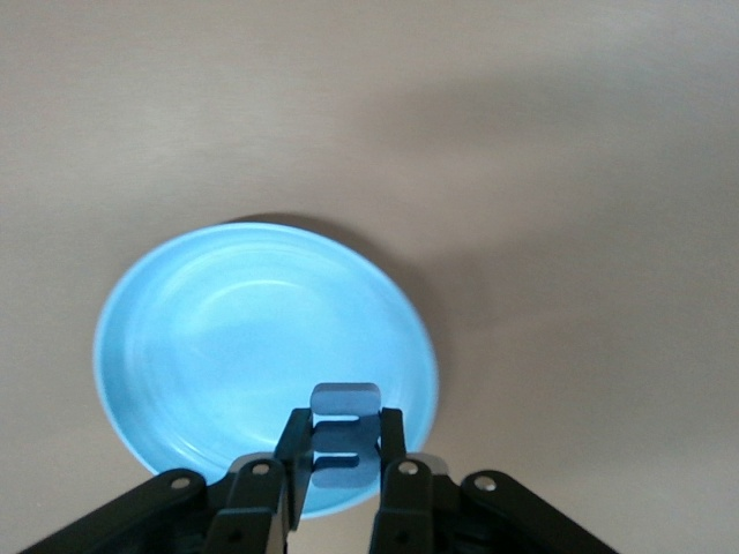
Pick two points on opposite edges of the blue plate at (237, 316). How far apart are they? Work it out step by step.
Actual span: about 19.4 cm
Edges: (95, 372), (421, 321)
Apparent span = sqrt((421 - 95)^2 + (372 - 321)^2) = 330 px
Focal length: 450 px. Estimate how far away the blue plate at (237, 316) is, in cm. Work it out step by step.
Depth = focal length * actual span / apparent span = 450 * 19.4 / 330 = 26.5 cm
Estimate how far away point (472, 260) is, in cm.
26.3
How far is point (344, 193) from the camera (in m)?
0.251
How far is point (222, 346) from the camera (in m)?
0.279
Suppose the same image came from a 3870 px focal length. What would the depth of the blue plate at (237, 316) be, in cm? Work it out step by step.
Depth = focal length * actual span / apparent span = 3870 * 19.4 / 330 = 227.5 cm
